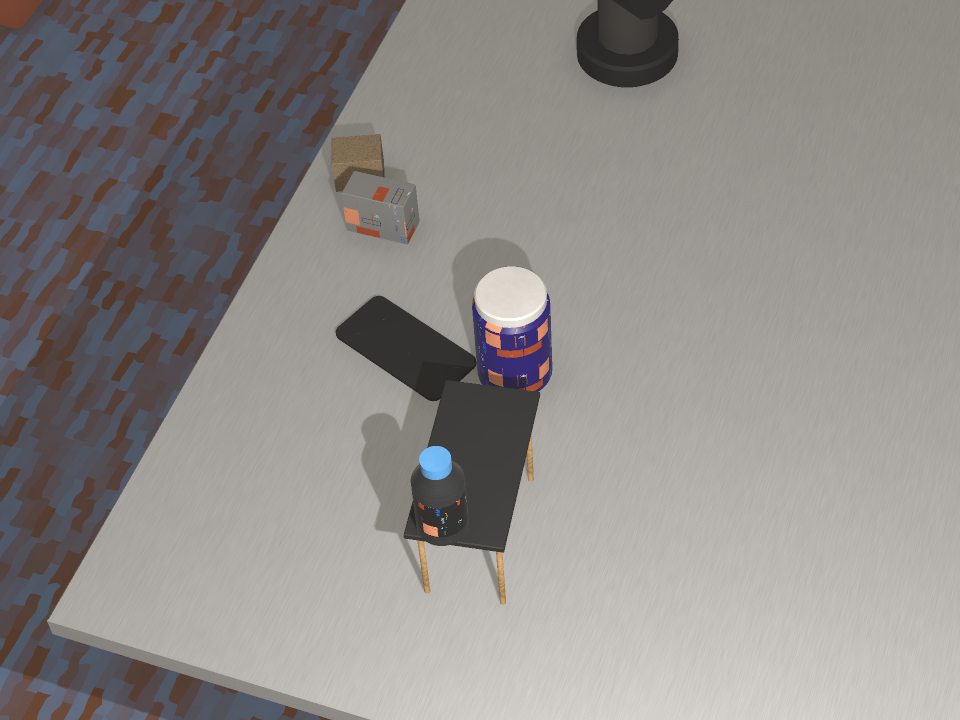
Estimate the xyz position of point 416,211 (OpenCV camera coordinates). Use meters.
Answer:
(-0.076, -0.178, 2.251)

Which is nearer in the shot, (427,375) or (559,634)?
(559,634)

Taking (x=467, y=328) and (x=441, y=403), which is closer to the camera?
(x=441, y=403)

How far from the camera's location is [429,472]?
1.744 m

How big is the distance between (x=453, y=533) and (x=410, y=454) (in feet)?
0.851

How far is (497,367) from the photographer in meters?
2.050

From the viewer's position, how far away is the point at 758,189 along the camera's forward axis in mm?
2279

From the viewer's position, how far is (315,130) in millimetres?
3347

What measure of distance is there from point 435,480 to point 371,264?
0.538 metres

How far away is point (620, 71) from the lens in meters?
2.379

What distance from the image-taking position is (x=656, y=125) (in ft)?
7.735

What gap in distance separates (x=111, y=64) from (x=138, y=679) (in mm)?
1314

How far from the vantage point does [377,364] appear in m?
2.130

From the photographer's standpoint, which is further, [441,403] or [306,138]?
[306,138]

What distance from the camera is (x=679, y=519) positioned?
6.500ft

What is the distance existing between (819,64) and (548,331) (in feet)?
2.057

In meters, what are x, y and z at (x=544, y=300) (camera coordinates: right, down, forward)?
(0.069, -0.063, 2.004)
